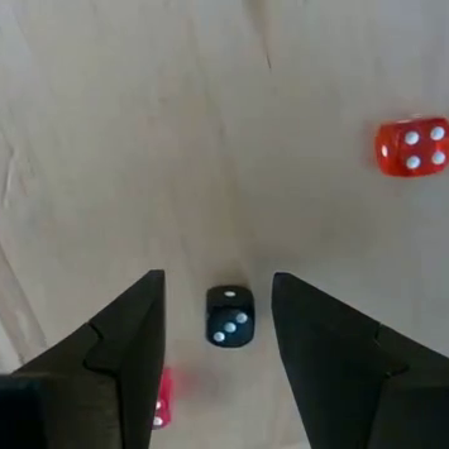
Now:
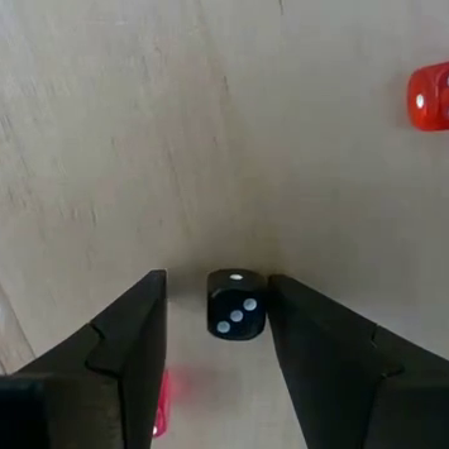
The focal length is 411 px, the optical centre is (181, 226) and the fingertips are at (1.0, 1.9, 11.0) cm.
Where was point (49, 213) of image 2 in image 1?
[68, 237]
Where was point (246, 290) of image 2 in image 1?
[237, 305]
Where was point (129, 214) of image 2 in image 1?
[136, 238]
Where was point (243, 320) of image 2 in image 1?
[236, 331]
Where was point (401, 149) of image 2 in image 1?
[370, 188]
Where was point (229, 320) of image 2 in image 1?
[224, 331]
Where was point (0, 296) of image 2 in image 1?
[25, 308]
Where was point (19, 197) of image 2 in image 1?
[42, 224]
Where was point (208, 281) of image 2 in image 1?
[206, 298]
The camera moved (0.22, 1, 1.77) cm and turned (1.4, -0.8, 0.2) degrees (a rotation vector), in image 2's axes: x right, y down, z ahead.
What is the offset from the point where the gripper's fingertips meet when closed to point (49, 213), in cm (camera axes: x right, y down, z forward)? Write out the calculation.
In image 1: (68, 237)
Lens distortion: small
Corrected for the turn = (68, 237) rotated by (-1.4, 0.8, -0.2) degrees = (74, 247)
Disparity in y = 247 − 213 = 34 px
Pixels from centre = 247 − 226 = 21 px
Depth = (focal length × move down − pixels from centre × move ahead) ÷ disparity = (411 × 1 − 21 × 1.77) ÷ 34 = (411 − 37.17) ÷ 34 = 373.83 ÷ 34 = 11.0 cm
Right of the camera = (x − centre x) × depth ÷ focal length = (49 − 181) × 11.0 ÷ 411 = -3.5 cm
Down from the camera = (y − centre y) × depth ÷ focal length = (213 − 226) × 11.0 ÷ 411 = -0.3 cm
Offset = (right, down, depth) − fingertips = (-3.5, -0.3, 11.0) − (1.0, 1.9, 11.0) = (-4.5, -2.2, 0.0) cm
Between the fingers? no
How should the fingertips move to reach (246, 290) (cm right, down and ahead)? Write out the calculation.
In image 1: (237, 305)
Lens distortion: small
Corrected for the turn = (237, 305) rotated by (-1.4, 0.8, -0.2) degrees = (243, 315)
Disparity in y = 315 − 290 = 25 px
Pixels from centre = 315 − 226 = 89 px
Depth = (focal length × move down − pixels from centre × move ahead) ÷ disparity = (411 × 1 − 89 × 1.77) ÷ 25 = (411 − 157.53) ÷ 25 = 253.47 ÷ 25 = 10.1 cm
Right of the camera = (x − centre x) × depth ÷ focal length = (246 − 181) × 10.1 ÷ 411 = 1.6 cm
Down from the camera = (y − centre y) × depth ÷ focal length = (290 − 226) × 10.1 ÷ 411 = 1.6 cm
Offset = (right, down, depth) − fingertips = (1.6, 1.6, 10.1) − (1.0, 1.9, 11.0) = (0.6, -0.3, -0.9) cm
Between the fingers? yes
